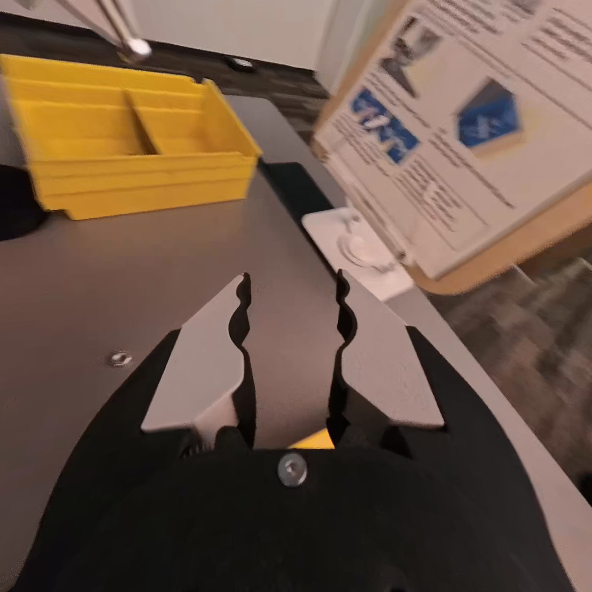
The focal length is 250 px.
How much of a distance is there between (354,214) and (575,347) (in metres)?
2.414

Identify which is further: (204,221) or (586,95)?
(204,221)

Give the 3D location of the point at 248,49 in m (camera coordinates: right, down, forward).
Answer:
(-0.473, -2.429, 2.450)

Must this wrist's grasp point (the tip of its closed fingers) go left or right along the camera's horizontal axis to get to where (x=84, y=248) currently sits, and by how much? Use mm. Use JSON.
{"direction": "left", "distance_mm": 287}

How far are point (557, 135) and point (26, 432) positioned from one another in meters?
0.574

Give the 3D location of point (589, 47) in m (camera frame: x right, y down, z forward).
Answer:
(0.255, -0.216, 0.216)

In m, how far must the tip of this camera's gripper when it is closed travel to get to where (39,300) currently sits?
0.332

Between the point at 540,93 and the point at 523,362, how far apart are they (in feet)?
6.256

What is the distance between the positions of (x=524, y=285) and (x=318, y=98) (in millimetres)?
2715

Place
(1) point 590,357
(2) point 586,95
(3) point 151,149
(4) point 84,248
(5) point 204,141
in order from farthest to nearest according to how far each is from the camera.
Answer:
(1) point 590,357
(5) point 204,141
(3) point 151,149
(4) point 84,248
(2) point 586,95

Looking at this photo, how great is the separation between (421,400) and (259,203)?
19.16 inches

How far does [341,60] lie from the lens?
2651mm

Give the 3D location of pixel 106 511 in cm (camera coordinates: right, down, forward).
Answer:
(-3.6, 4.1, 4.8)

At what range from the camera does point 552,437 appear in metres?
1.344

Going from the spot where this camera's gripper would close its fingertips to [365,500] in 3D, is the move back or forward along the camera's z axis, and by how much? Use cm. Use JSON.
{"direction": "back", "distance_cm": 10.7}

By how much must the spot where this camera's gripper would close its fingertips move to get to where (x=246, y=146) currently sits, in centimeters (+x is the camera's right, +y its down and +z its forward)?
(-8.3, -24.1, 26.9)

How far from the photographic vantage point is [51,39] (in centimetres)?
170.1

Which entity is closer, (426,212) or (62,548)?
(62,548)

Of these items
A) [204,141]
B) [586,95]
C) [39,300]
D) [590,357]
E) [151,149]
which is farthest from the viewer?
[590,357]

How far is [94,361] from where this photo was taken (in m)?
0.280

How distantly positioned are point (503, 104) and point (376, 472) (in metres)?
0.367

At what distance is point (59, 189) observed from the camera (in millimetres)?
305

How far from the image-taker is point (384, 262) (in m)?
0.511

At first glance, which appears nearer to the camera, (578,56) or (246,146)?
(578,56)

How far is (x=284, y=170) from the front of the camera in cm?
57.2

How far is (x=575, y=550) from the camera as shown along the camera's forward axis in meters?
0.345

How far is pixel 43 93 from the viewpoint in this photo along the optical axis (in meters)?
0.366
